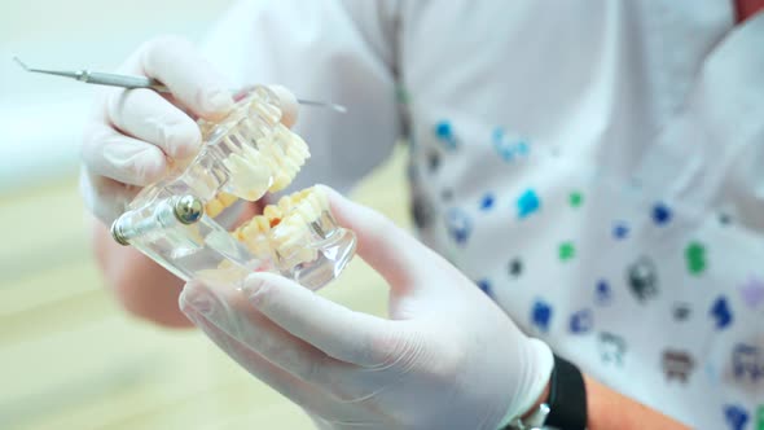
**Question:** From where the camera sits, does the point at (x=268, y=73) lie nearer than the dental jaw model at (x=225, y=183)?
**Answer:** No

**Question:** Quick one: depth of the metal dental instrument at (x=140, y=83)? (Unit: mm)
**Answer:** 625 millimeters, roughly.

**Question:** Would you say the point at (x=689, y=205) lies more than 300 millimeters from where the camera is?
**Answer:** Yes

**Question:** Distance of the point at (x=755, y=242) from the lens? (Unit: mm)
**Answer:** I'd estimate 743 millimeters.

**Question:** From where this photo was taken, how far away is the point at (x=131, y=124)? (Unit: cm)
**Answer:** Roughly 62.4 centimeters from the viewpoint.

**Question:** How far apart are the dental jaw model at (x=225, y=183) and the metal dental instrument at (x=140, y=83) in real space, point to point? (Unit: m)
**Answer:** Around 0.085 meters, point to point.

